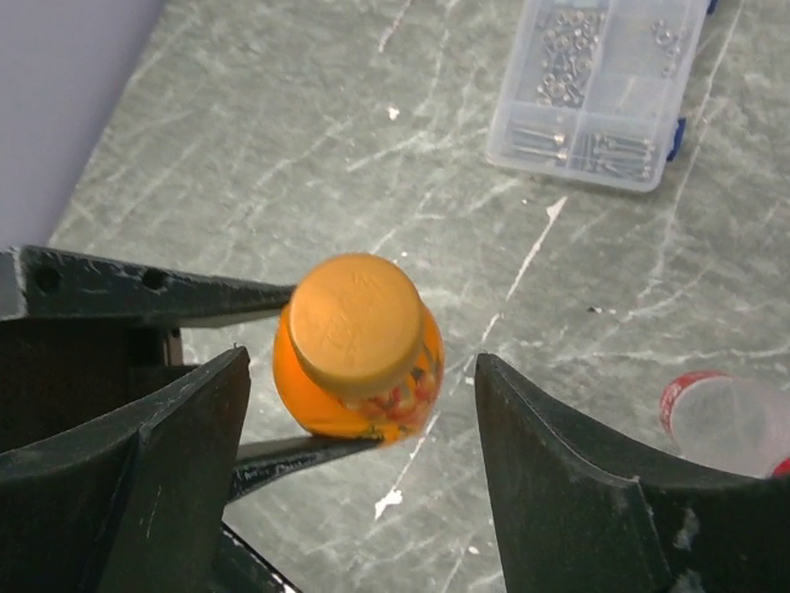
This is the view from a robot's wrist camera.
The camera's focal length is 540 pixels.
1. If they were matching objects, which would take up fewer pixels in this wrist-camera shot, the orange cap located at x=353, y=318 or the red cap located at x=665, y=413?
the red cap
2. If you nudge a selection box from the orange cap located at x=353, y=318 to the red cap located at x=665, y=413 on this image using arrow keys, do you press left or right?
right
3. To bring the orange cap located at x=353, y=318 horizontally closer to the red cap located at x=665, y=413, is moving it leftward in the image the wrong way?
yes
